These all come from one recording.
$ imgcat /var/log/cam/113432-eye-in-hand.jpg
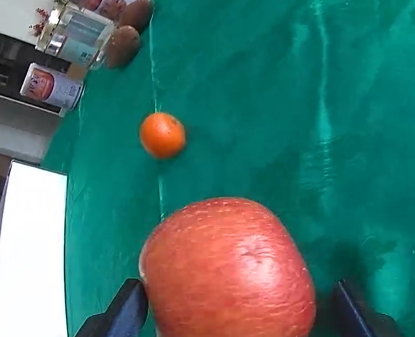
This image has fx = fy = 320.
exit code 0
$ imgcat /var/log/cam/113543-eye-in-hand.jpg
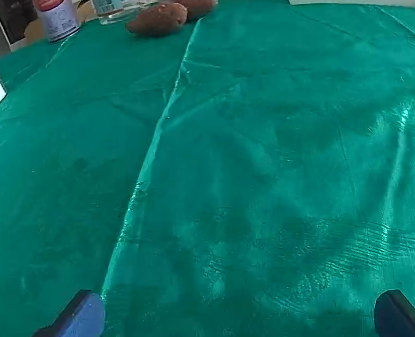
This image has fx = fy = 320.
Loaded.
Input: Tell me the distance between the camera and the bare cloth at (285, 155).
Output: 17.5 cm
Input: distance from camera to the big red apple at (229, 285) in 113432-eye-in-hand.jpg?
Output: 7.8 cm
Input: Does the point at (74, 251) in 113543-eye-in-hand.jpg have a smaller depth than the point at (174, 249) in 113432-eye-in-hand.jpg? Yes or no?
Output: no
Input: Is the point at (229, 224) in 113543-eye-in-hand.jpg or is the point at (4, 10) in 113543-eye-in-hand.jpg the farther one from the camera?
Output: the point at (4, 10) in 113543-eye-in-hand.jpg
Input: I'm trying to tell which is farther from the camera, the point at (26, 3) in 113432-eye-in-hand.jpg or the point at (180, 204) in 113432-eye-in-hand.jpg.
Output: the point at (26, 3) in 113432-eye-in-hand.jpg
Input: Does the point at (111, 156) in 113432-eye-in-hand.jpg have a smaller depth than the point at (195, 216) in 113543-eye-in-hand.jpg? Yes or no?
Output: no
